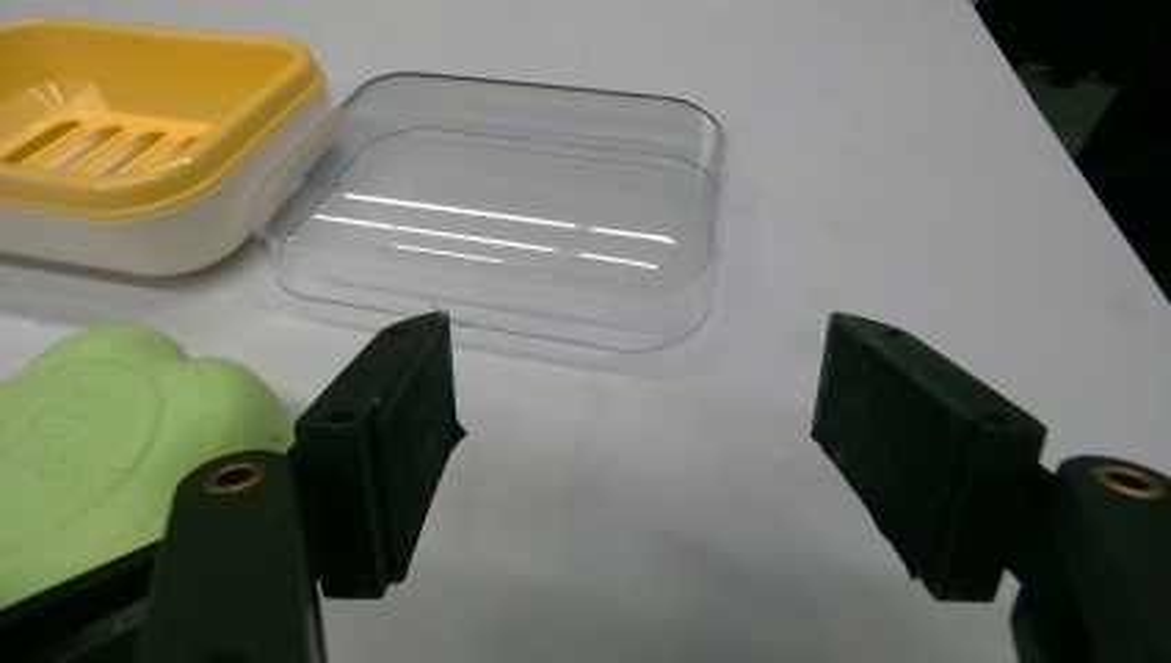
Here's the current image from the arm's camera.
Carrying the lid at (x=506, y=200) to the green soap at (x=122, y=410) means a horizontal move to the left in the frame.
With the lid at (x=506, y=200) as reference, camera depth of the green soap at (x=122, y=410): closer.
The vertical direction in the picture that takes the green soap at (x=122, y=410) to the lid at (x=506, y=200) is up.
